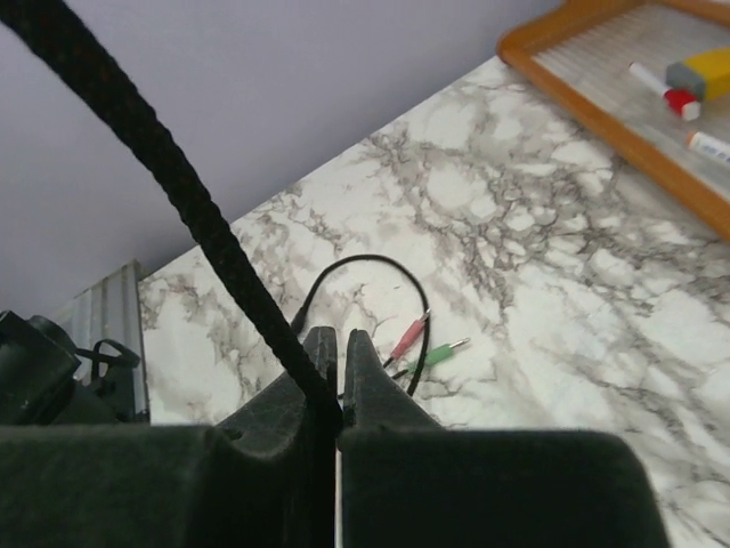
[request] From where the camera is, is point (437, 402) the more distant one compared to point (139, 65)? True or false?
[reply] false
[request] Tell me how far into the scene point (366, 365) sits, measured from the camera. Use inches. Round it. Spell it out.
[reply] four inches
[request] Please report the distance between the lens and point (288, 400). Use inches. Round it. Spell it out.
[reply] four inches
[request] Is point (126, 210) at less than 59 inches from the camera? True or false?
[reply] true
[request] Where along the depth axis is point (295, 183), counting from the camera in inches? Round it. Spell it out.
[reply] twenty-five inches
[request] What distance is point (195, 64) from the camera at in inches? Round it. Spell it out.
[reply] twenty-three inches
